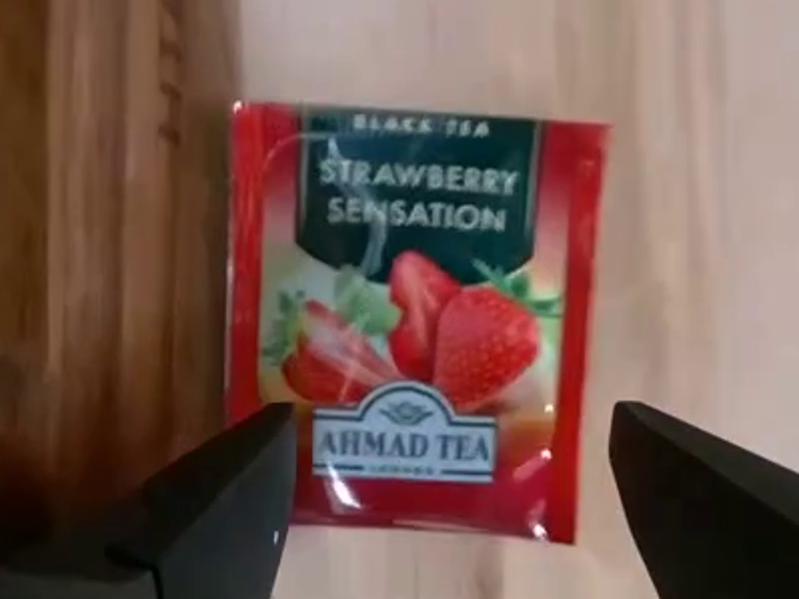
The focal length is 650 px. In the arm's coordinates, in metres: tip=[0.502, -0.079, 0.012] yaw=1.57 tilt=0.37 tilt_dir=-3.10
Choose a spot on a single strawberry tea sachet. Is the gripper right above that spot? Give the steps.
Single strawberry tea sachet: pixel (413, 319)
Going straight down, the gripper lands at: (468, 425)
Gap right in the image ≈ -0.009 m
Gap up in the image ≈ 0.018 m
Image right, in the arm's axes = (cos(yaw), sin(yaw)) = (cos(1.57), sin(1.57)) = (0.001, 1.000)
Image up, in the arm's axes = (-sin(yaw), cos(yaw)) = (-1.000, 0.001)
Move = gap right * image right + gap up * image up = -0.009 * (0.001, 1.000) + 0.018 * (-1.000, 0.001) = (-0.018, -0.009) m
Goal = tip + move = (0.502, -0.079) + (-0.018, -0.009) = (0.484, -0.088) m
Distance to move = sqrt((-0.018)^2 + (-0.009)^2) = 0.02012 m
Lined up (within 0.02 m)? 0.02012 >= 0.02, so no
